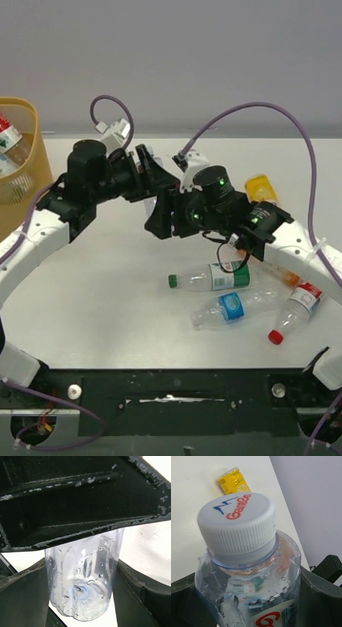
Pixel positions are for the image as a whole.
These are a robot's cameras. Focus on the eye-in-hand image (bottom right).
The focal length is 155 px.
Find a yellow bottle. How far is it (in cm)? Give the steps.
Location: (233, 481)
Endpoints: (222, 490), (244, 478)
Size in pixels = √((244 - 222)² + (490 - 478)²) = 25 px
Physical size ≈ 6.9 cm
Depth = focal length × physical size / size in pixels = 155 × 6.9 / 25 = 42.8 cm
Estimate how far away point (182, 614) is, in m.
0.063
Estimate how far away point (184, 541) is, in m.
0.352
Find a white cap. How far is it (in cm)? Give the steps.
Location: (236, 525)
Endpoints: (202, 536), (276, 521)
Size in pixels = √((276 - 202)² + (536 - 521)²) = 76 px
Physical size ≈ 3.7 cm
Depth = focal length × physical size / size in pixels = 155 × 3.7 / 76 = 7.5 cm
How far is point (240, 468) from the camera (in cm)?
53.0
